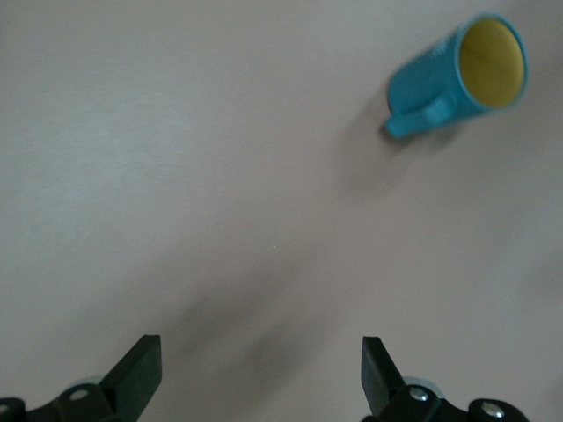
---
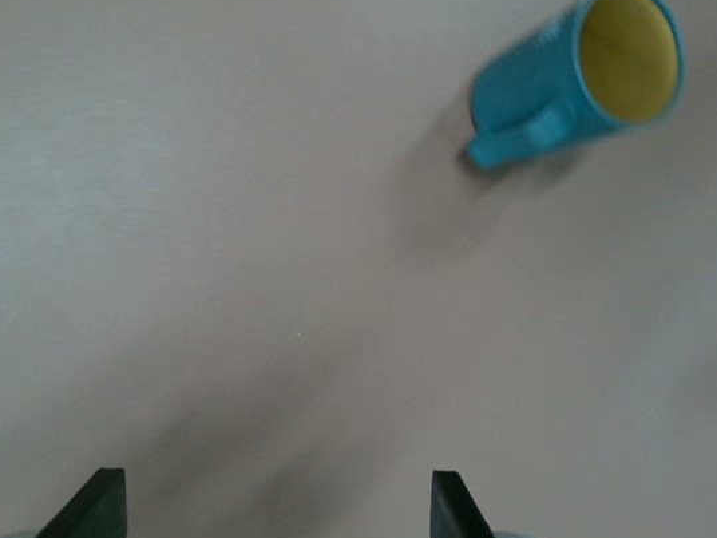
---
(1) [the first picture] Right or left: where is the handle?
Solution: Right
